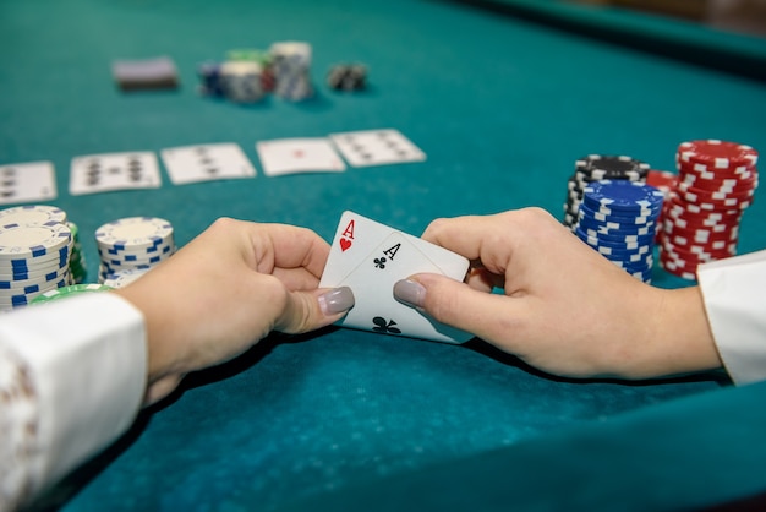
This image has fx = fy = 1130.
Question: What's the depth of the green poker chip at (x=70, y=292) in this frame? [cm] Roughly is fine.
Answer: approximately 53 cm

Question: I'd like the real length of the green poker chip at (x=70, y=292), please. [cm] Roughly is fine.
Answer: approximately 4 cm

